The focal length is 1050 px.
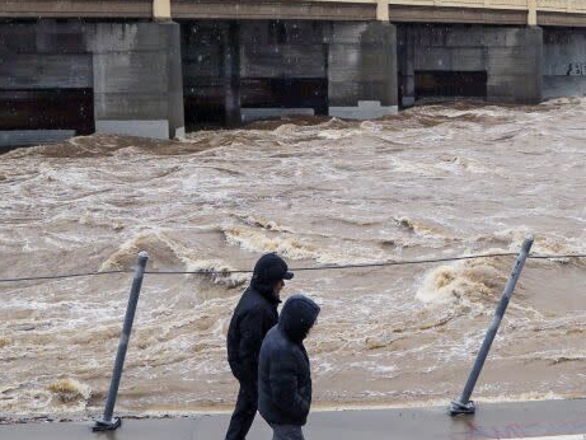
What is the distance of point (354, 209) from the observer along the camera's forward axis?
951 inches

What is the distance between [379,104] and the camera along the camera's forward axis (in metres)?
49.4

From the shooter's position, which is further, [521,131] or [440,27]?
[440,27]

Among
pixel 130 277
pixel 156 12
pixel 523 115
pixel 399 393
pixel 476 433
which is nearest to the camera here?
pixel 476 433

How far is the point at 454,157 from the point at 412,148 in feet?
12.5

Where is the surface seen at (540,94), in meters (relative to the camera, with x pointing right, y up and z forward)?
(13.34, 6.73, 56.78)

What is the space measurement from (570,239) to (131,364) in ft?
33.3

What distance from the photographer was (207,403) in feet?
32.4

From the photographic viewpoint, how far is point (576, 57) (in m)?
67.4

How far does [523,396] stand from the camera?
359 inches

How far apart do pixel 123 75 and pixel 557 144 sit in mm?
16349

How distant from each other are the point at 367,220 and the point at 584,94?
43.9 meters

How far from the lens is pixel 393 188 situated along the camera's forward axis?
90.0 ft

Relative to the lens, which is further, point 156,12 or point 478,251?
point 156,12

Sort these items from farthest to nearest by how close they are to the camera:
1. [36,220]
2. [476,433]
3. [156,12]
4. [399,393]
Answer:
[156,12] > [36,220] > [399,393] > [476,433]

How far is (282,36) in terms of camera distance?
50312mm

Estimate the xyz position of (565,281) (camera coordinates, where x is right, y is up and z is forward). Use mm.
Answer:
(4002, -908, 15453)

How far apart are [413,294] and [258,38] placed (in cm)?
3683

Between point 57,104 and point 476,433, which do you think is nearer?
point 476,433

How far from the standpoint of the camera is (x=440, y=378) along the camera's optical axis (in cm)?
1083

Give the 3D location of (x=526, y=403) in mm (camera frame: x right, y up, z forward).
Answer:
(1758, -1381, 7868)

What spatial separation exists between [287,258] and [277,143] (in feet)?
72.3

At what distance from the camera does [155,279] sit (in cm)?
1663
